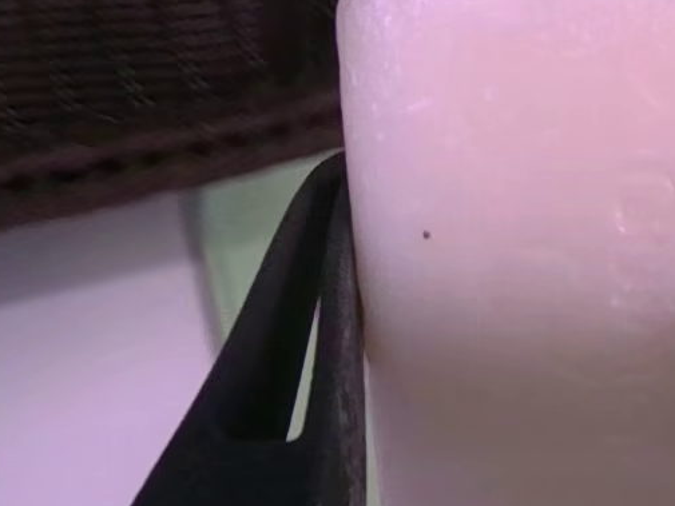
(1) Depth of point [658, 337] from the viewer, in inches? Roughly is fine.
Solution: Depth: 4 inches.
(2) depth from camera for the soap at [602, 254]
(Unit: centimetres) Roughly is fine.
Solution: It's about 11 centimetres away.
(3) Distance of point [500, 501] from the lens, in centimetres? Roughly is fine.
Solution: About 12 centimetres.
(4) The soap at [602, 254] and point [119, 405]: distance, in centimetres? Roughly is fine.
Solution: 25 centimetres or so.
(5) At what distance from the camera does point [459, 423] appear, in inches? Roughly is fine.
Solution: It's roughly 5 inches from the lens.
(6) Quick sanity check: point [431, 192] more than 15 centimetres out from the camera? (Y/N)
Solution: N
